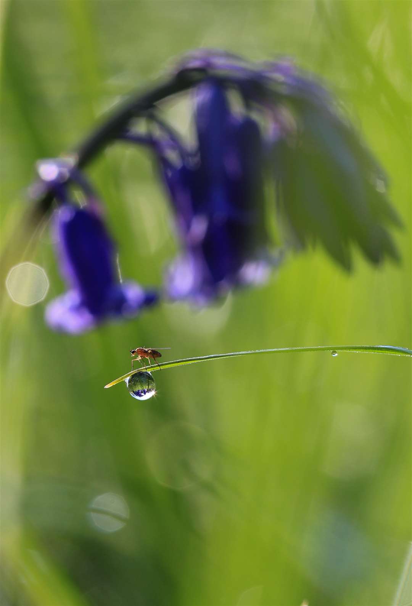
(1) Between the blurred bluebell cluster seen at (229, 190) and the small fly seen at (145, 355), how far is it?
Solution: 0.023 meters.
